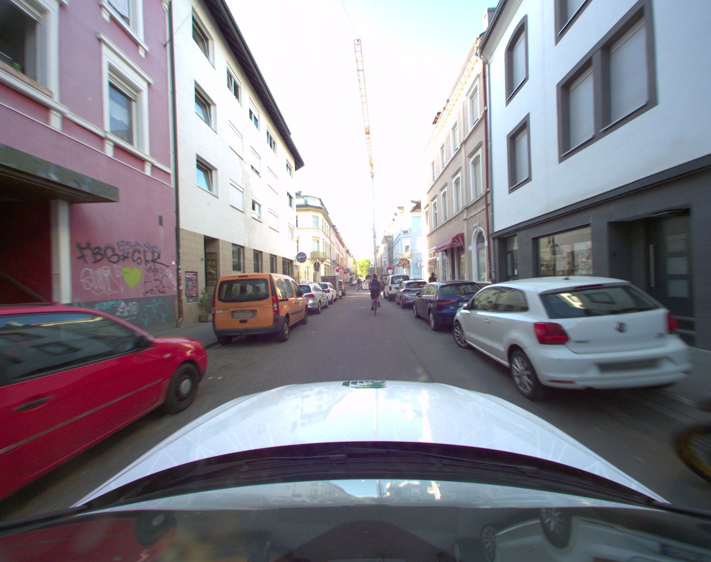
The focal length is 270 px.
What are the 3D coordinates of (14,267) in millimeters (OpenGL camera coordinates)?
(-7103, 244, -5456)

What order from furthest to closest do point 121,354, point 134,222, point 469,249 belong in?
point 469,249 → point 134,222 → point 121,354

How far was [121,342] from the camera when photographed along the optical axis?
2.76 m

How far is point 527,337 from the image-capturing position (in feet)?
10.8

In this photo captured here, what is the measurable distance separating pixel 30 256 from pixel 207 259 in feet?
20.0

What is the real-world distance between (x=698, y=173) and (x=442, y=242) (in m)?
12.1

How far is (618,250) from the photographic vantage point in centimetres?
618

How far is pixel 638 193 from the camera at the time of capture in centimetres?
540

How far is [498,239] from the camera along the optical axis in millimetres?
11184

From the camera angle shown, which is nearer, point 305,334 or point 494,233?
point 305,334

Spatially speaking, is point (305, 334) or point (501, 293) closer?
point (501, 293)

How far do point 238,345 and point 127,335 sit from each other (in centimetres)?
417

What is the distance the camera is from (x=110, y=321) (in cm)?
262

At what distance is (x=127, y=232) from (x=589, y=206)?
11665 mm

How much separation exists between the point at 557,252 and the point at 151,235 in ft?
39.2

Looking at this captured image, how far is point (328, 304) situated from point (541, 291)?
12.9m

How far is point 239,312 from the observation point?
6.44 meters

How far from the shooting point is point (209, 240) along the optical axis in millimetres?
11549

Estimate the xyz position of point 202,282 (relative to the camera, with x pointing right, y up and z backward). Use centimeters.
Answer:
(-604, -10, -1015)

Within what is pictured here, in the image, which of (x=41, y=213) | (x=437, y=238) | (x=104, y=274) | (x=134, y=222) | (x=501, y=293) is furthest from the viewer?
(x=437, y=238)

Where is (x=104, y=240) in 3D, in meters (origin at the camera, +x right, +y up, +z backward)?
(-6.09, 0.92, -6.34)

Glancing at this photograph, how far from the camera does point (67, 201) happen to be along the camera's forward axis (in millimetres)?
5522
